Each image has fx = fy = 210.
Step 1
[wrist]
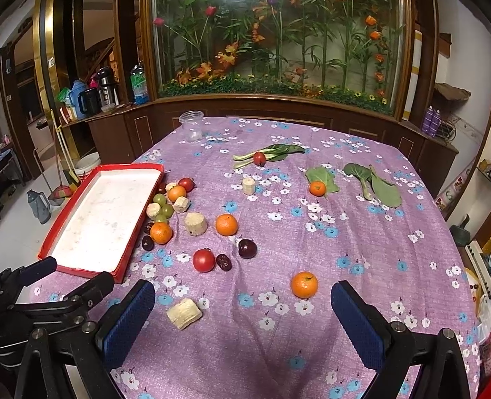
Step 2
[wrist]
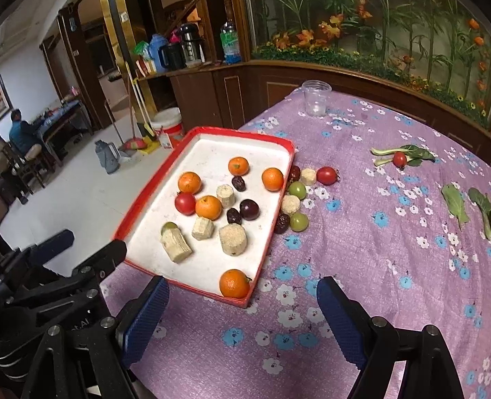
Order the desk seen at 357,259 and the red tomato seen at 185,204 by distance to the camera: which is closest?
Should be the desk.
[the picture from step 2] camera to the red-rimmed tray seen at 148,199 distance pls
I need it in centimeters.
Close to 31.7 centimeters.
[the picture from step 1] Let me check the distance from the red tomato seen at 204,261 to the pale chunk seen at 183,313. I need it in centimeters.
Somewhere around 8.1 centimeters.
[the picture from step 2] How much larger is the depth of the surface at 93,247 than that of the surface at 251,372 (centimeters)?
About 107.4 centimeters.
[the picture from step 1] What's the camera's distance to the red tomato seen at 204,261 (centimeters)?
27.8 centimeters or so.
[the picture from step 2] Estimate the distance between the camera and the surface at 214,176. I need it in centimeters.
About 35.6 centimeters from the camera.
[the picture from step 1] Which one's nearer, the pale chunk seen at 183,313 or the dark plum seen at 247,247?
That's the pale chunk.
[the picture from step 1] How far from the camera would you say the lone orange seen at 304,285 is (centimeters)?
Roughly 24.5 centimeters.
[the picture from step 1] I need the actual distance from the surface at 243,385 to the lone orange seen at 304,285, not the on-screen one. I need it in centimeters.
About 14.4 centimeters apart.
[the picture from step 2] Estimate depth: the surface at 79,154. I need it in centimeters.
241.3 centimeters, roughly.
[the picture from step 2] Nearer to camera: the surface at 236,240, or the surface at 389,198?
The surface at 236,240, it seems.
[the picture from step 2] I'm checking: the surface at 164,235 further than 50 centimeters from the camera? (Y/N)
N
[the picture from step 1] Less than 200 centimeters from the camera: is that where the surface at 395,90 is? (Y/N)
Y
